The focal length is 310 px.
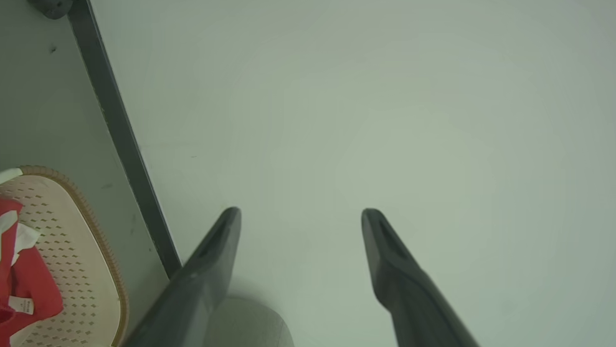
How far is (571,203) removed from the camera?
23.37 inches

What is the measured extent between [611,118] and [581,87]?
0.289ft

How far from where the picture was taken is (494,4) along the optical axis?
491 mm

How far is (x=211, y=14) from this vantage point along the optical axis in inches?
20.83

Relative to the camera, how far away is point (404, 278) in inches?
3.01

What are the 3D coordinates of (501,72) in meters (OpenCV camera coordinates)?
(0.329, -0.170, 0.525)

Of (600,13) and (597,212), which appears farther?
(597,212)

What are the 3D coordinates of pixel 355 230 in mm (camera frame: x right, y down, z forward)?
(109, 129, 673)

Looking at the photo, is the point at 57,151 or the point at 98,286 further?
the point at 57,151

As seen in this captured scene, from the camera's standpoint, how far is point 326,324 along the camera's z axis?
796 millimetres

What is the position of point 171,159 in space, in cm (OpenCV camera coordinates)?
(-29.1, -3.0, 64.1)

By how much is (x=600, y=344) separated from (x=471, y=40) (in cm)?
86.2

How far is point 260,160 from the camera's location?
0.628 metres

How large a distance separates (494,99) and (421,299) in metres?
0.582

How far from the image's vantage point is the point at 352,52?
537 millimetres

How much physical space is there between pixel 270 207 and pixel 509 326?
0.693 metres

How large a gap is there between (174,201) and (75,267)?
275 millimetres

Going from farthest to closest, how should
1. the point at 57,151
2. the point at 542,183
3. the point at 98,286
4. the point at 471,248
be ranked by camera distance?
the point at 471,248 → the point at 542,183 → the point at 57,151 → the point at 98,286

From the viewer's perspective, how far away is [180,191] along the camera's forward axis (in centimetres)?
67.0

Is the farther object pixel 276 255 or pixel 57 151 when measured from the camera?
pixel 276 255

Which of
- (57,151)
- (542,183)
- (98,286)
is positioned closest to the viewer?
(98,286)

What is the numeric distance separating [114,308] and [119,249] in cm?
22.1

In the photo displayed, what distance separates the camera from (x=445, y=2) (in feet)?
1.629
